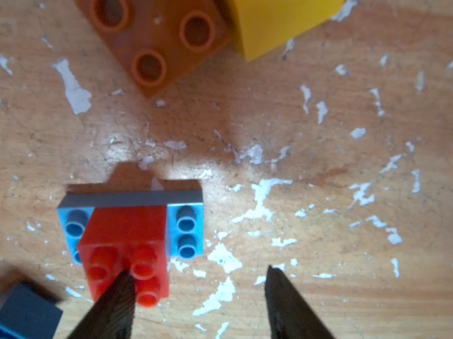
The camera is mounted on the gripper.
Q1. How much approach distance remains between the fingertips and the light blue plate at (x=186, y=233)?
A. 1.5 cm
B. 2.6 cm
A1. A. 1.5 cm

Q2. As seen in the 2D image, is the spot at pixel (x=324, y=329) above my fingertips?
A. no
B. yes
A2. A. no

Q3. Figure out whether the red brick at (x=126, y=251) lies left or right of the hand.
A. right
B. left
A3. B. left

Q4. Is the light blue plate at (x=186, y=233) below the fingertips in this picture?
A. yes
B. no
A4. B. no

